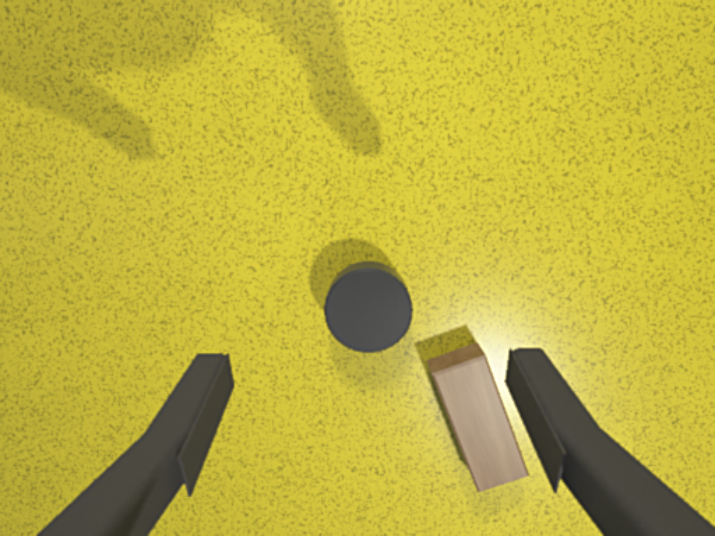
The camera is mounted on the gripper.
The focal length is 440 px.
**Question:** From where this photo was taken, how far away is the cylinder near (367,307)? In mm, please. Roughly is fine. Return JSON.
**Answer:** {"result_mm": 213}

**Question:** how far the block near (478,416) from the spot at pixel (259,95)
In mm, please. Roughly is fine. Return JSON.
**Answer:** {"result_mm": 195}

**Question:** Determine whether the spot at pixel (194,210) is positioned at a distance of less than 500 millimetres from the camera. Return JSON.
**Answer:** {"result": true}

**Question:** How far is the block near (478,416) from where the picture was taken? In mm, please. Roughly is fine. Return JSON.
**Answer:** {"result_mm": 225}

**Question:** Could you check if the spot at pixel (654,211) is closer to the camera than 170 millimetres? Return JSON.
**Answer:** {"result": false}

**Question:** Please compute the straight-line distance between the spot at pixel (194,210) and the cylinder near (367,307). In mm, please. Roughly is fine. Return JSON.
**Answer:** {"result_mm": 102}

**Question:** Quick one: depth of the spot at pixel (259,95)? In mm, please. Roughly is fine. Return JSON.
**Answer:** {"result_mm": 213}

